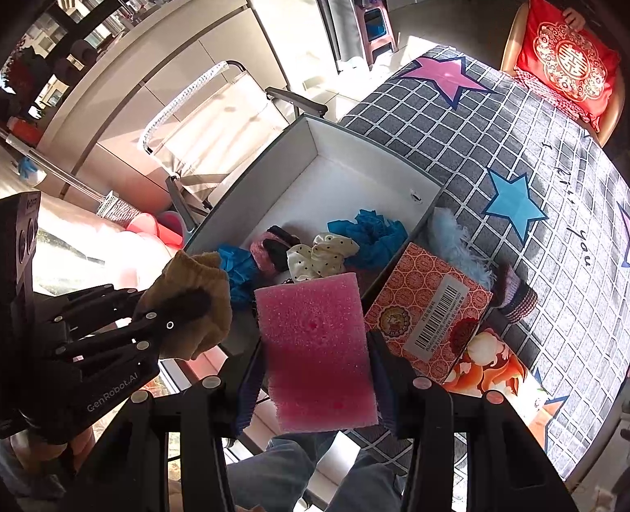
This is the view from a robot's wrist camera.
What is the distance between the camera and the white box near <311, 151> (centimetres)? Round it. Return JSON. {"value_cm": 36}
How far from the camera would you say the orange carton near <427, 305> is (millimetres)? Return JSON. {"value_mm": 157}
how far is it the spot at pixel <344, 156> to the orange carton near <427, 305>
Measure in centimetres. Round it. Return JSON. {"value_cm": 25}
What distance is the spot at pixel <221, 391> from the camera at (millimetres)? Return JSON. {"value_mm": 69}
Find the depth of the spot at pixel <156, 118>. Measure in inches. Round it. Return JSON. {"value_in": 22}
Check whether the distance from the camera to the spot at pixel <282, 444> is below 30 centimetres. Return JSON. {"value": false}
